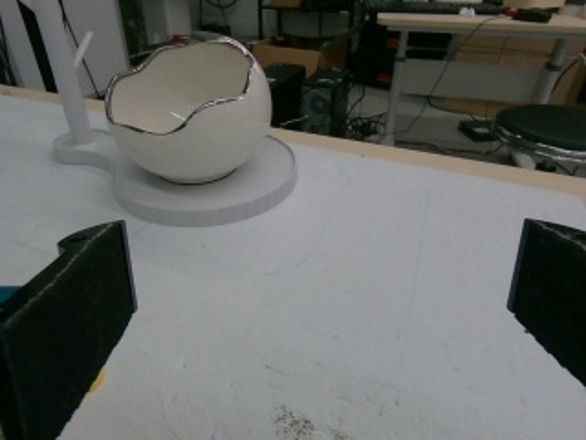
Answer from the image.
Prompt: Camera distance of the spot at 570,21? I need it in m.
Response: 1.435 metres.

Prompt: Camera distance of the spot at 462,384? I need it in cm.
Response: 20.1 centimetres.

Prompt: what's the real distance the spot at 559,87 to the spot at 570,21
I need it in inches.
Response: 35.7 inches.

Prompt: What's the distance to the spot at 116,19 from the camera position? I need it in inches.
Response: 86.4 inches.

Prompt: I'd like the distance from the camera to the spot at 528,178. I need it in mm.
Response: 407 millimetres.

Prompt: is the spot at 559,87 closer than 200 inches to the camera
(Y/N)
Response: Y.

